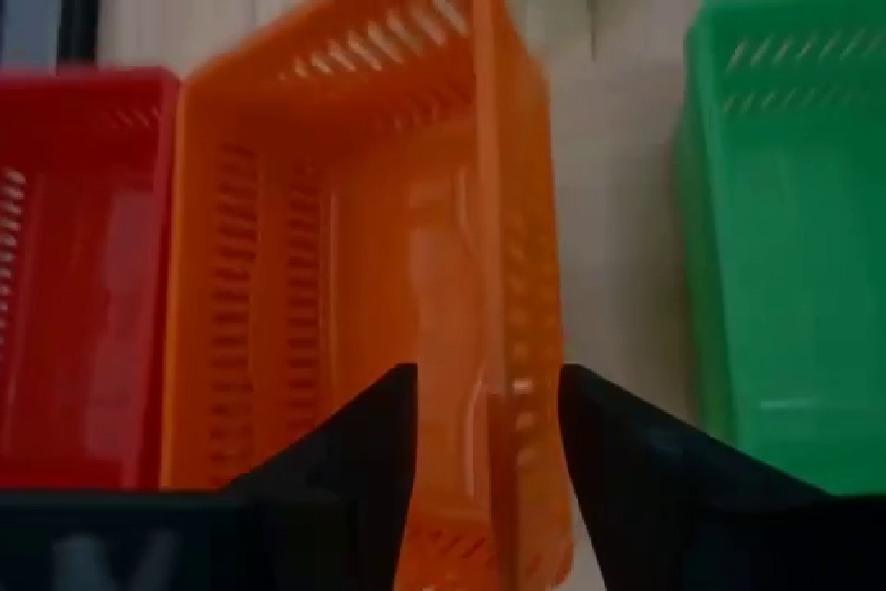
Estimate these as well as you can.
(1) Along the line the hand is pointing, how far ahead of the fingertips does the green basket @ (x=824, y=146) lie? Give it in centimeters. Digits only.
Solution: 11.5
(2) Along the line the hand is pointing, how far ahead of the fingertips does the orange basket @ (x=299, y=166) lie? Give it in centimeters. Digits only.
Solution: 11.7
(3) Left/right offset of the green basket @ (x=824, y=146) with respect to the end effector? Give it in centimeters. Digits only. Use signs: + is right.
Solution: 13.4
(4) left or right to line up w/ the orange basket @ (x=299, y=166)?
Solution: left
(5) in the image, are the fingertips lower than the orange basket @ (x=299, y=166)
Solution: yes
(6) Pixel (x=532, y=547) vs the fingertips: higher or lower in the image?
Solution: lower
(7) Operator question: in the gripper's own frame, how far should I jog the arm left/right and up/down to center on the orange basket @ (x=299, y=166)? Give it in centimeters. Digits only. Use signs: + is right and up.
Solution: [-6.9, 3.4]
